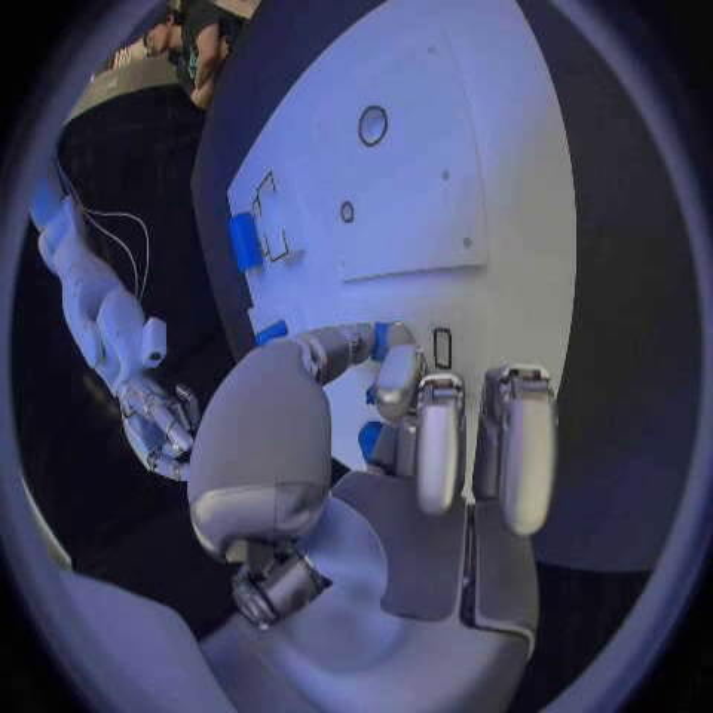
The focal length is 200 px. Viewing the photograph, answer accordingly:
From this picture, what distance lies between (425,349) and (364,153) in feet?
0.372

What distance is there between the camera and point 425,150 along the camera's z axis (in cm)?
8.5

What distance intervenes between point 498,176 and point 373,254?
0.283 ft

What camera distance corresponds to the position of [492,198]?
7.7 cm

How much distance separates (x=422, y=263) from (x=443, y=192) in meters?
0.036

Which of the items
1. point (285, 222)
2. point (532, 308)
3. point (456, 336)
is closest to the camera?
point (532, 308)

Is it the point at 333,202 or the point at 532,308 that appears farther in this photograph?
the point at 333,202

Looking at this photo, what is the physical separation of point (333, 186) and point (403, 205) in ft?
0.191

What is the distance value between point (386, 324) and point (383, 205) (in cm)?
6.6

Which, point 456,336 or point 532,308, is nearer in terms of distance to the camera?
point 532,308

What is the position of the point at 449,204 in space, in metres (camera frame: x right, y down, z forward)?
(0.047, -0.065, 0.091)

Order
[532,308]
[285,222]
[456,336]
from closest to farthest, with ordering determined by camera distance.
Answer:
[532,308], [456,336], [285,222]

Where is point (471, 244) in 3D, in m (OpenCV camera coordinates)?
(0.059, -0.047, 0.092)

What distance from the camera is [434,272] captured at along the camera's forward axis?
115 millimetres

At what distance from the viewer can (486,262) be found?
9.1 centimetres

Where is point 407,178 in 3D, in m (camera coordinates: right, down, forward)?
(0.027, -0.081, 0.097)

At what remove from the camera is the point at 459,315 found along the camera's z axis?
114 millimetres

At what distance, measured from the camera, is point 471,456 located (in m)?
0.142

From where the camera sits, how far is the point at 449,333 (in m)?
0.123

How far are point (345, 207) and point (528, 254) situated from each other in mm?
118

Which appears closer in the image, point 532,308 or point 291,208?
point 532,308

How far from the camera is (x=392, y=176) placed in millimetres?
102

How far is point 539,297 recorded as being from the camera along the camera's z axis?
8.0 cm
